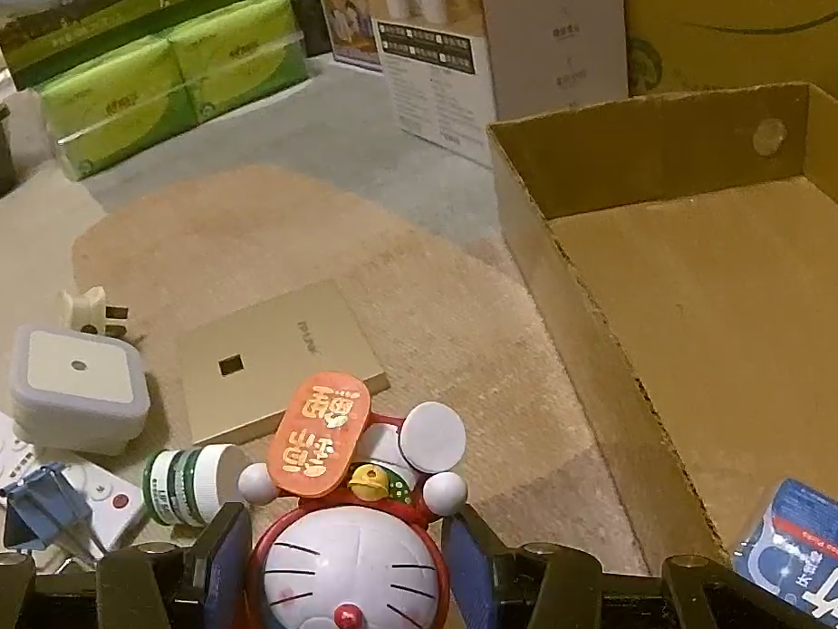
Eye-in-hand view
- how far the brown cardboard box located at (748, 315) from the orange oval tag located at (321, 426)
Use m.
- About 0.235m.
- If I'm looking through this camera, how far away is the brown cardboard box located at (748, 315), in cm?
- About 27.4cm from the camera.
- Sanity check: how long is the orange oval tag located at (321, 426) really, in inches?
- I'd say 1.1in.
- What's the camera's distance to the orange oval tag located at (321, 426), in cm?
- 14.0cm from the camera.
